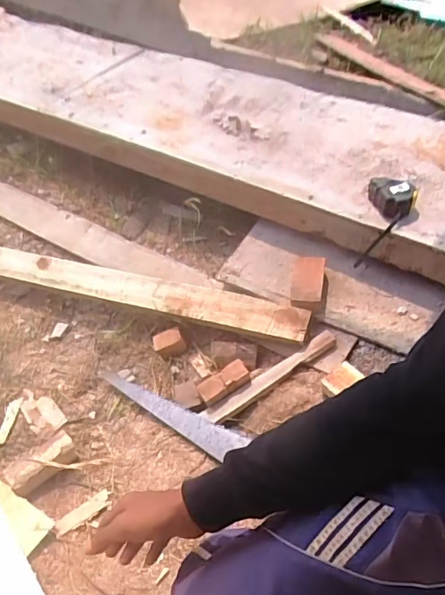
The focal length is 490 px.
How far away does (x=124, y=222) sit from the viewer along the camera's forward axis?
1213mm

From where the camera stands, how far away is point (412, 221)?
89.3 centimetres

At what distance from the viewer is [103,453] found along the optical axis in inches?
32.51

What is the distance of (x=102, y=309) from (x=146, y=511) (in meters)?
0.616

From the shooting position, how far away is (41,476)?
2.542ft

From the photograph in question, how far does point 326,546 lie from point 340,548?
14 mm

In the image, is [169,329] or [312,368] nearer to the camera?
[312,368]

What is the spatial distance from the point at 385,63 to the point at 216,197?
35.57 inches

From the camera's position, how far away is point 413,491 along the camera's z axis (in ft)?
1.354

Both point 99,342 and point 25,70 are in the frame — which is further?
point 25,70

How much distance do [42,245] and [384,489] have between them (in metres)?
1.003

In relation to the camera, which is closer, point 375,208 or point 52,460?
point 52,460

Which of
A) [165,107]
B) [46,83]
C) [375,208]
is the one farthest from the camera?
[46,83]

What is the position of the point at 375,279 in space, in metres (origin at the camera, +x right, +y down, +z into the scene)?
(0.279, -0.022, 0.922)

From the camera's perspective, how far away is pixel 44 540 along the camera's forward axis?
718 millimetres

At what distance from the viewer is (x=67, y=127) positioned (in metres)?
1.264

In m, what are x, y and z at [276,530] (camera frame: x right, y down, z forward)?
(0.055, 0.237, 0.461)

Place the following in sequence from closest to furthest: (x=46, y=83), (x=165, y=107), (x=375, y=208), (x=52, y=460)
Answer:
(x=52, y=460), (x=375, y=208), (x=165, y=107), (x=46, y=83)

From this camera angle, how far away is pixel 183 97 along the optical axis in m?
1.297

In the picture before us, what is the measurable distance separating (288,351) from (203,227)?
43.9 centimetres

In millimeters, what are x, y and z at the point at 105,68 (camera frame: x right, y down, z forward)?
(-297, -559, 1413)

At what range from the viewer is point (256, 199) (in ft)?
3.362

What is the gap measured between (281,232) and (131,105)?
54.1cm
